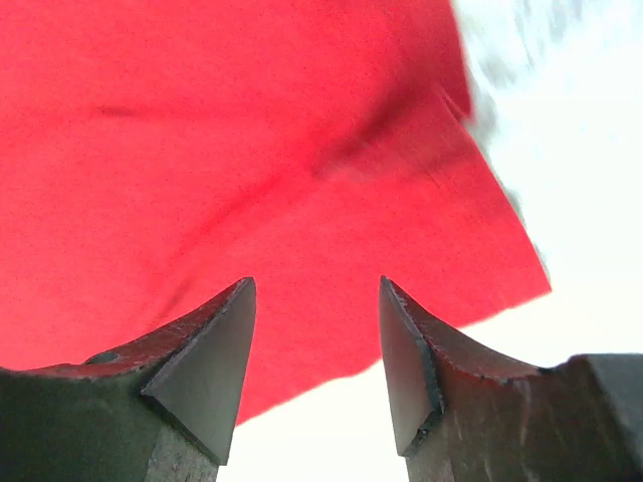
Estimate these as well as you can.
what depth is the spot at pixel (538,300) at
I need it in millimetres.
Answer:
around 216 millimetres
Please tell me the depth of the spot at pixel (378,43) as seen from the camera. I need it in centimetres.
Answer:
around 16.8 centimetres
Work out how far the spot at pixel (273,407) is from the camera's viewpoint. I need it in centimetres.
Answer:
around 27.5 centimetres
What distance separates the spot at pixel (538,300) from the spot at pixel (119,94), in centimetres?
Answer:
around 24.2 centimetres
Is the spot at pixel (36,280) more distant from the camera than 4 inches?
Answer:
yes
